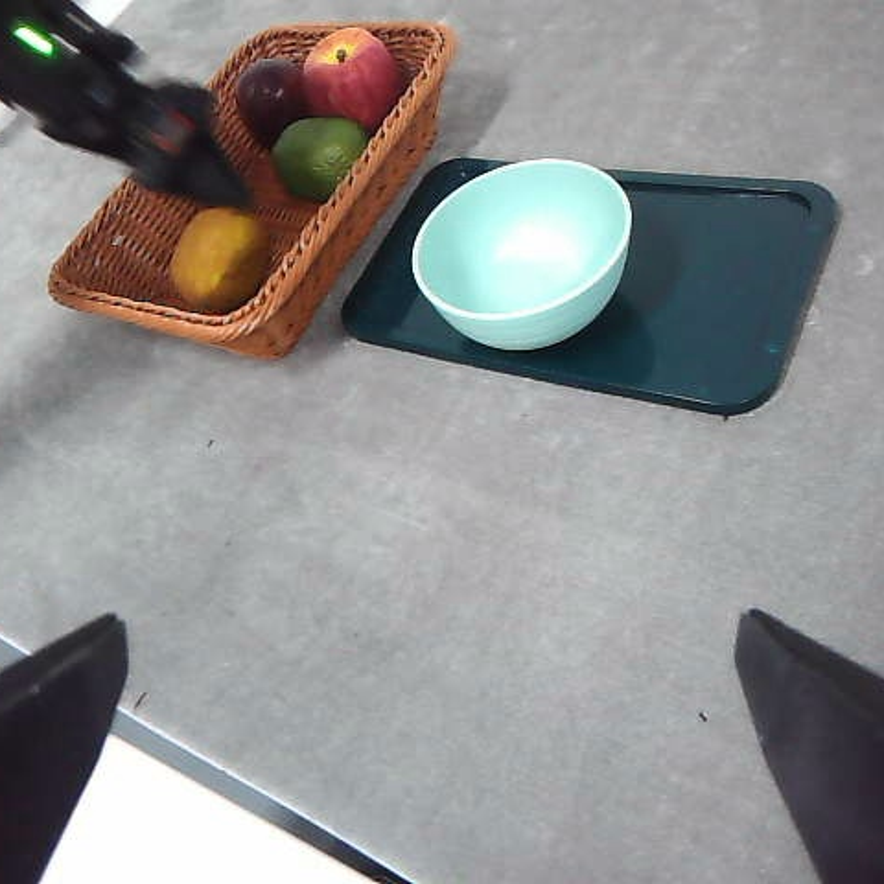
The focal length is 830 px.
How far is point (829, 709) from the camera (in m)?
0.097
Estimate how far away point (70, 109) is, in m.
0.440
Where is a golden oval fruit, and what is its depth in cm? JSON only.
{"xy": [319, 159], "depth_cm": 55.6}
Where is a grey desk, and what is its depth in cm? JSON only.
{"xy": [435, 518], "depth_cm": 43.5}
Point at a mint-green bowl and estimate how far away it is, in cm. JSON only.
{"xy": [525, 249], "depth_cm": 50.3}
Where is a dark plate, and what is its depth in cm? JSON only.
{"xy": [730, 277], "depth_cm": 46.3}
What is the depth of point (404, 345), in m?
0.510
